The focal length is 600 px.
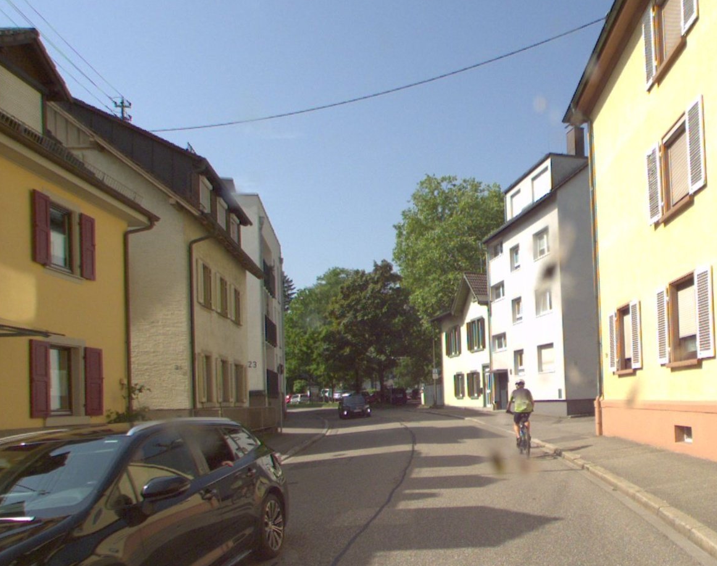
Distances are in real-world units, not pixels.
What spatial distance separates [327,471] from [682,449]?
729cm

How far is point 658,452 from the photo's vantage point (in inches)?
402

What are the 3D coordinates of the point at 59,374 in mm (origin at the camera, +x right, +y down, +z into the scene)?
(-5634, 1900, 13608)

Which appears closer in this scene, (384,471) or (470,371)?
(384,471)

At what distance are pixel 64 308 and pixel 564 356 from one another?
64.5ft

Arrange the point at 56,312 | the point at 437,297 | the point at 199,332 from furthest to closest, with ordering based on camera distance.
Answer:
the point at 437,297 → the point at 199,332 → the point at 56,312

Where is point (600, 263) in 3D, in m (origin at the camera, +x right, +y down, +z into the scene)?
(6.67, -0.63, 15.79)

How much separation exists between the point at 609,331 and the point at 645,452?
4.70 m

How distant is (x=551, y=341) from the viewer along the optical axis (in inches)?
1079

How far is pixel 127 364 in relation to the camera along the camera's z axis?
49.8 feet

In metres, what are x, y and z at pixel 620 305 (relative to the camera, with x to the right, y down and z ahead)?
(6.43, 0.43, 13.83)

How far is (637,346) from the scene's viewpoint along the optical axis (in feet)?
40.5

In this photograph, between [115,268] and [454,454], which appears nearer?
[454,454]

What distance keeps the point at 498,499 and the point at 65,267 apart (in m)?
9.97

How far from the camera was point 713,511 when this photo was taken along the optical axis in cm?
553

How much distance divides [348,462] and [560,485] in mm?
6497

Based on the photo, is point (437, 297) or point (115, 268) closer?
point (115, 268)

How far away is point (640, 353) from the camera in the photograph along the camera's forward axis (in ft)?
40.0

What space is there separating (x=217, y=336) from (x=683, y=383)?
51.4ft

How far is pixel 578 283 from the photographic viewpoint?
2688 cm

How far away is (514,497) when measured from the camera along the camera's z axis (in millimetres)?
7905

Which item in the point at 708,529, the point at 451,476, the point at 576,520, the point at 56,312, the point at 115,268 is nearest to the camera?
the point at 708,529

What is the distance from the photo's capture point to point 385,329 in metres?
59.7
